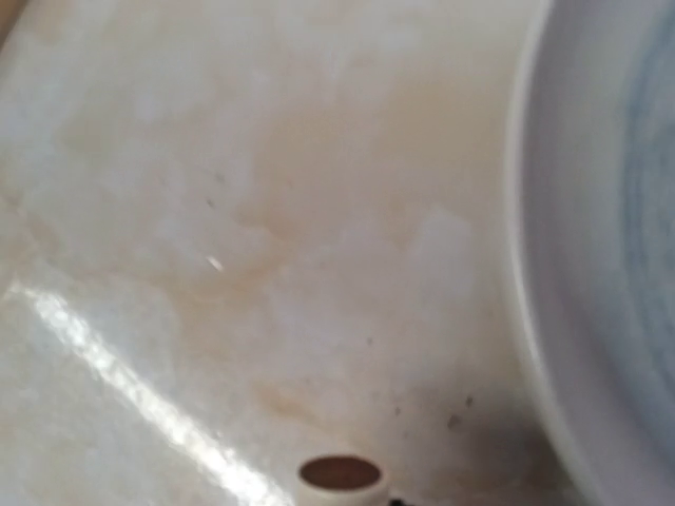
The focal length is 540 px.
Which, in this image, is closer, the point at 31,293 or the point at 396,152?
the point at 396,152

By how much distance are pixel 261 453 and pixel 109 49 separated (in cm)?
11.5

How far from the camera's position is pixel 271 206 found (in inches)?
4.95

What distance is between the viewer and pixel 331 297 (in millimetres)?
122

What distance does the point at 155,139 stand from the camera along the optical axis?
133 millimetres

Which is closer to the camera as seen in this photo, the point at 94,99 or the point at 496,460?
the point at 496,460

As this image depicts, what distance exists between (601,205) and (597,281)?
0.049 feet

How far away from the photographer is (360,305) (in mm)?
120

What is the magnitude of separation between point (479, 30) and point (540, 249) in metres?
0.053

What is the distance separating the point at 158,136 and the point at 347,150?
5.0cm

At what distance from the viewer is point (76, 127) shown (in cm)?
13.9

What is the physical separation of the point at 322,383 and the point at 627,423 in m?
0.066

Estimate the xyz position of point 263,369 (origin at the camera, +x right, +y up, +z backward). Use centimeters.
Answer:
(-1.6, -2.7, -12.4)

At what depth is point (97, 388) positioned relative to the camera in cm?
13.4

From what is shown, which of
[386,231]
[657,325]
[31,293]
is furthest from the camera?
[31,293]

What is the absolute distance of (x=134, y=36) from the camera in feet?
0.447

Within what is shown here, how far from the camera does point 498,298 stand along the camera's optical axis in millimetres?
114

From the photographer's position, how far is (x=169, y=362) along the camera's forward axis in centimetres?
13.0

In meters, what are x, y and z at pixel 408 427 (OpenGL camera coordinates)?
(0.017, -0.039, -0.117)

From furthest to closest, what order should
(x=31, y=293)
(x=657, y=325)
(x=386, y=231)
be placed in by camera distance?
(x=31, y=293) > (x=386, y=231) > (x=657, y=325)

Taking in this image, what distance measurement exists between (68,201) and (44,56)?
0.152 feet

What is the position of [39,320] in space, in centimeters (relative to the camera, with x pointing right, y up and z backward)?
(-8.2, -1.9, -13.9)
